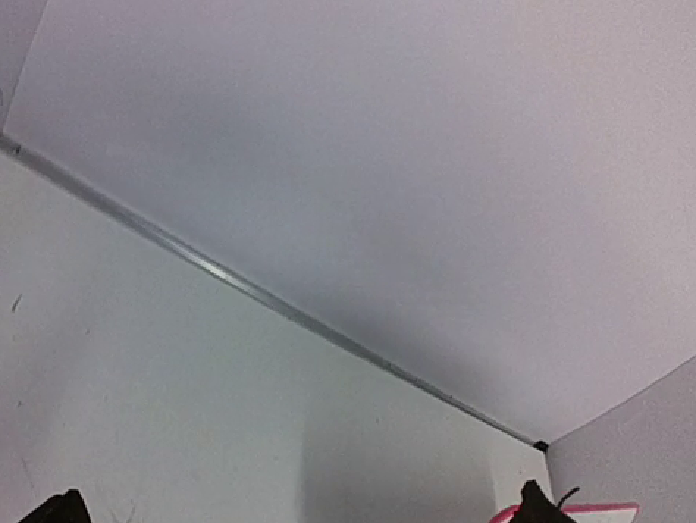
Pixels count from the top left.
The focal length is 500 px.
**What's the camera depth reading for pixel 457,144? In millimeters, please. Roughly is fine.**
570 millimeters

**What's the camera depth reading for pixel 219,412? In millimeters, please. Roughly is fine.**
521 millimeters

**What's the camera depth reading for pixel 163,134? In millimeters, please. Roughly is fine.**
569 millimeters

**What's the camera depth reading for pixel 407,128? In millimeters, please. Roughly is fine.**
561 millimeters

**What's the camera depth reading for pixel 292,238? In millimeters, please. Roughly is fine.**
663 millimeters

